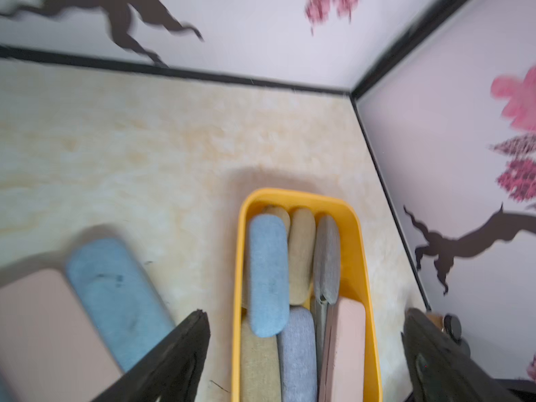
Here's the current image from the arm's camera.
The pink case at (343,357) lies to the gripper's right.
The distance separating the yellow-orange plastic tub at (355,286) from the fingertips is 39.4 centimeters.
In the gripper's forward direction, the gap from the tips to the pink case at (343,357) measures 15.7 centimeters.
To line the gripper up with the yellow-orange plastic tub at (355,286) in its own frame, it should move 10.9 centimeters to the right and 26.6 centimeters down.
